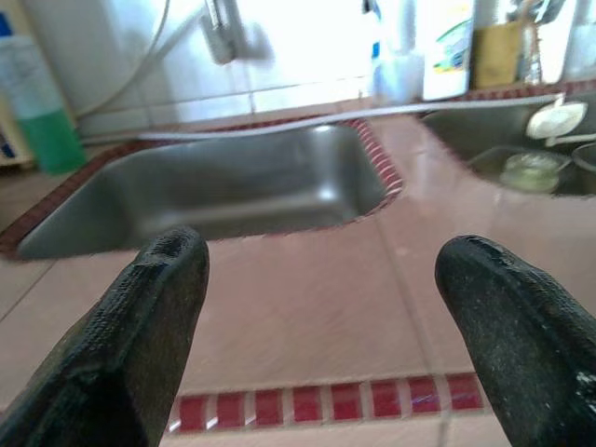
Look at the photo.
Can you tell how far the point at (312, 34) is from the camera in inches? -> 24.1 inches
Does the point at (466, 289) sit beyond the 2 inches mark from the camera? (yes/no) -> Yes
What's the camera's distance to the point at (312, 359) in inches? -> 8.0 inches
Along the viewing direction, how far away is the point at (451, 33) in inches? -> 21.3 inches
i need the depth for the point at (432, 52)
Give it in inches. -> 21.8 inches
What depth would a depth sensor at the camera report for the point at (443, 387) in inches? -> 7.1 inches
How far is it from the point at (312, 34) over to the point at (326, 102) in inches? -> 4.5 inches
